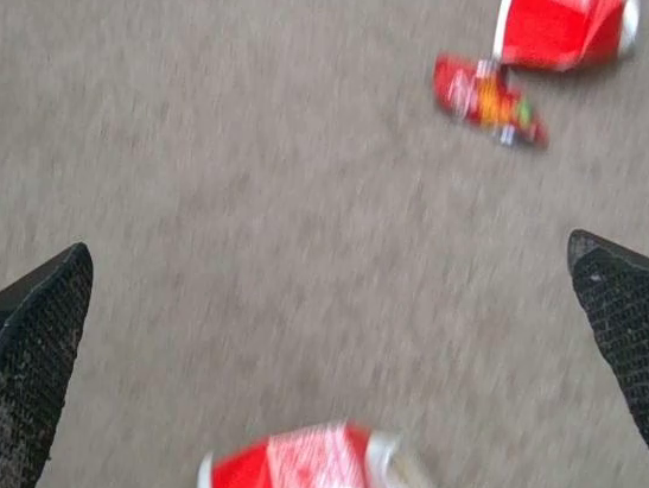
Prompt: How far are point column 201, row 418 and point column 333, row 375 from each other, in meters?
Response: The distance is about 0.064 m.

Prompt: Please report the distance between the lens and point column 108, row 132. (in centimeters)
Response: Somewhere near 32.7 cm.

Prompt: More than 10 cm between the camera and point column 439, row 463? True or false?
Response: true

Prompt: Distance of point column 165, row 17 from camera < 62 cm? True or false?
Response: true

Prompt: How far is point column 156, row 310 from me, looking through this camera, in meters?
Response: The depth is 0.277 m.

